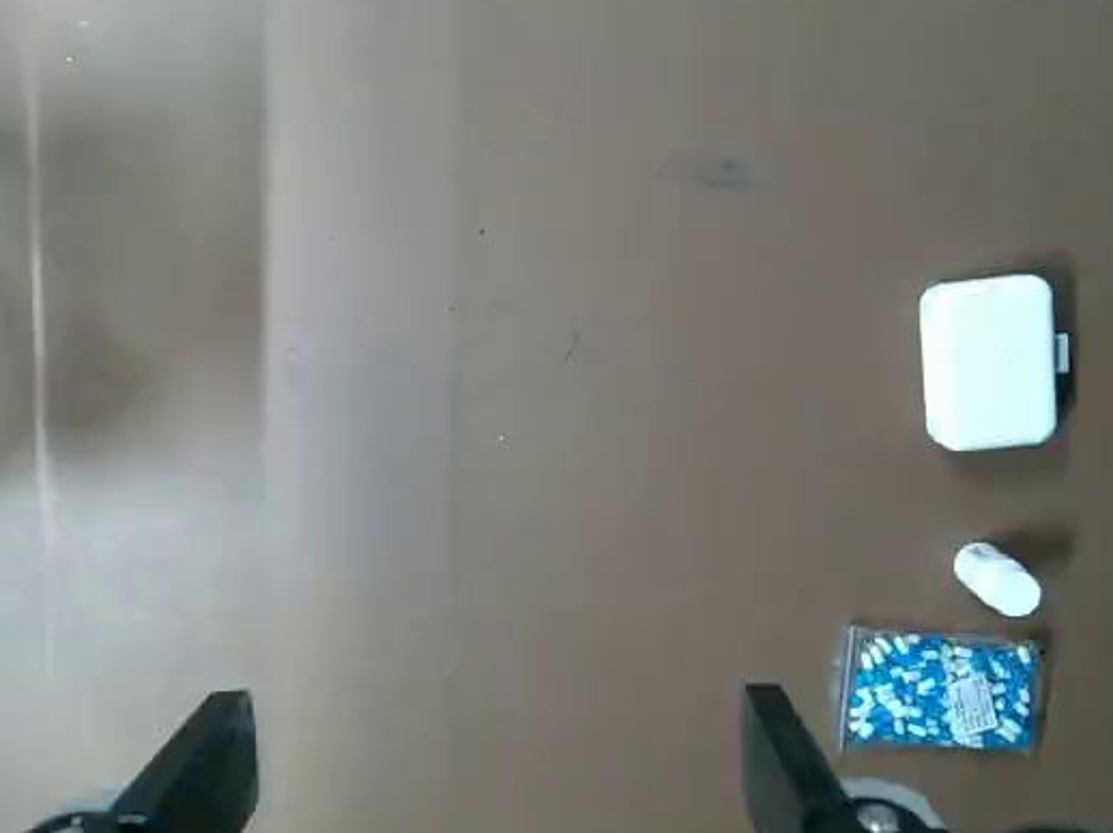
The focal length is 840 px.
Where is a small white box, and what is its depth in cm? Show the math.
Position in the image: (989, 346)
Endpoints: (989, 279), (999, 448)
Size in the image = sqrt((999 - 989)^2 + (448 - 279)^2) = 169 px
Physical size: about 10.7 cm
Distance from the camera = focal length * physical size / size in the image = 840 * 10.7 / 169 = 53.2 cm
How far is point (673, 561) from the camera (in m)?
0.58
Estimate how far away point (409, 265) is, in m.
0.56
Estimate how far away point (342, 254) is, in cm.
56.2
